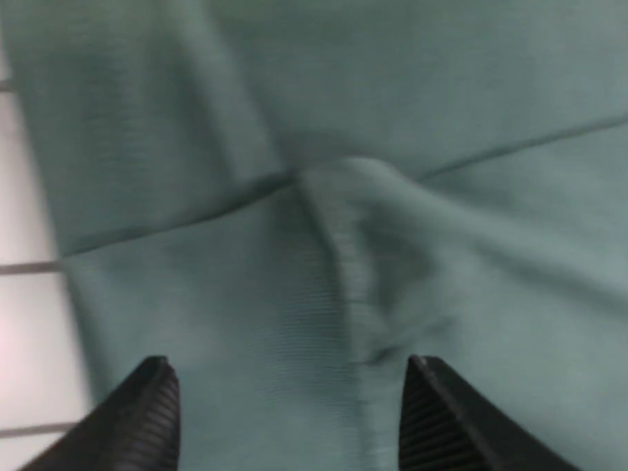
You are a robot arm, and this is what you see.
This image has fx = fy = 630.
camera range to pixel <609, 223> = 16 centimetres
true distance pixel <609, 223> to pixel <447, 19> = 6 centimetres
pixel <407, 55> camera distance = 14 centimetres
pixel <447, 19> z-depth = 14 centimetres
